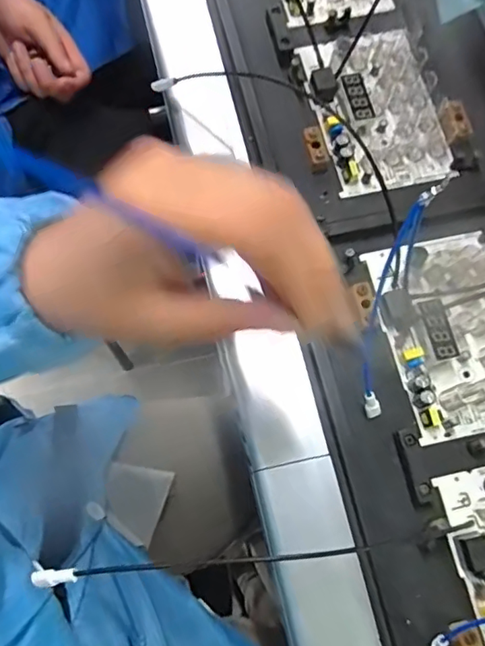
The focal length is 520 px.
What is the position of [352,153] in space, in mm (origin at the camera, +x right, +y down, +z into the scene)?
(79, -121, 389)

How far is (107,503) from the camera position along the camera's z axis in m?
0.452

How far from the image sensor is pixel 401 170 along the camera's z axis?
40.1cm

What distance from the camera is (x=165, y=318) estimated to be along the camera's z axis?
0.187m

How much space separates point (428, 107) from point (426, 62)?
0.109ft

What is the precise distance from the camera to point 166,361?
1.109m

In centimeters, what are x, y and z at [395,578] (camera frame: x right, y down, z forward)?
(9.1, 15.2, 30.5)

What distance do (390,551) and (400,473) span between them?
4.7cm

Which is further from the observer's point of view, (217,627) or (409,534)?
(217,627)

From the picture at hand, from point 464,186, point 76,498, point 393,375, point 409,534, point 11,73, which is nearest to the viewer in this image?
point 409,534

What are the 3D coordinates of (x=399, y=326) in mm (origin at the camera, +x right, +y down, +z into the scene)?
(105, 3, 355)

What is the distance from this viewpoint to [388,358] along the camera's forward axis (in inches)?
13.75

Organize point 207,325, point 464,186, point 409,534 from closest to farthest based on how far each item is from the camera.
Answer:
point 207,325
point 409,534
point 464,186

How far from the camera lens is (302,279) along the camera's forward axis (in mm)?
164

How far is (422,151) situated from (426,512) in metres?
0.261

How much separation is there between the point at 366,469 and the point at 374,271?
138 mm

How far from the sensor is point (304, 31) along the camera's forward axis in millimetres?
441

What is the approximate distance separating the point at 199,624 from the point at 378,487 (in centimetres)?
25.5

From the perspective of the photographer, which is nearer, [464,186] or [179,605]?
[464,186]

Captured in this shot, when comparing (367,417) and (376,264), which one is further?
(376,264)

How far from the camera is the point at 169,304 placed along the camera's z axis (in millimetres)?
183

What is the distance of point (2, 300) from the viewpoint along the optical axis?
0.207 meters

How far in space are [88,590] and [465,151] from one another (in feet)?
1.429
